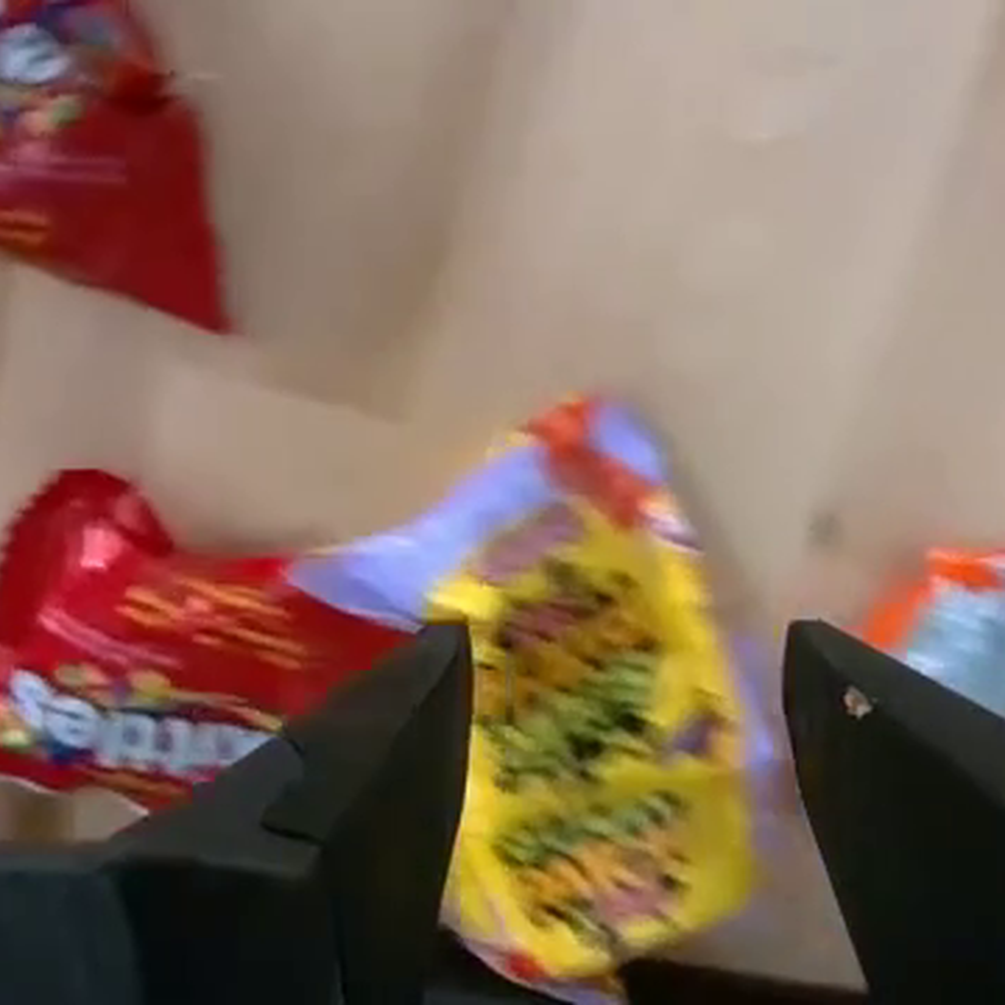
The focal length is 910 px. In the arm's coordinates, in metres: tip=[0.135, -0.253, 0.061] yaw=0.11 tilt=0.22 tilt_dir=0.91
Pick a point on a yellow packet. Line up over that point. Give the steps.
Yellow packet: at (593, 696)
Where the gripper would land: (577, 575)
Gap right in the picture ≈ 0.003 m
Gap up in the picture ≈ -0.021 m
Picture right, in the arm's axes = (cos(yaw), sin(yaw)) = (cos(0.11), sin(0.11)) = (0.994, 0.110)
Picture up, in the arm's axes = (-sin(yaw), cos(yaw)) = (-0.110, 0.994)
Move = gap right × picture right + gap up × picture up = 0.003 × (0.994, 0.110) + (-0.021) × (-0.110, 0.994) = (0.005, -0.021) m
New position = tip + move = (0.135, -0.253) + (0.005, -0.021) = (0.140, -0.274) m
Distance to move = √(0.005² + (-0.021)²) = 0.022 m
Lined up before moving (within 0.02 m)? 0.022 ≥ 0.02, so no
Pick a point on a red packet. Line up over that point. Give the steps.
Red packet: at (104, 671)
Where the gripper would land: (577, 575)
Gap right in the picture ≈ -0.081 m
Gap up in the picture ≈ -0.018 m
Picture right, in the arm's axes = (cos(yaw), sin(yaw)) = (cos(0.11), sin(0.11)) = (0.994, 0.110)
Picture up, in the arm's axes = (-sin(yaw), cos(yaw)) = (-0.110, 0.994)
Move = gap right × picture right + gap up × picture up = -0.081 × (0.994, 0.110) + (-0.018) × (-0.110, 0.994) = (-0.079, -0.027) m
New position = tip + move = (0.135, -0.253) + (-0.079, -0.027) = (0.056, -0.280) m
Distance to move = √((-0.079)² + (-0.027)²) = 0.083 m
Lined up before moving (within 0.02 m)? 0.083 ≥ 0.02, so no
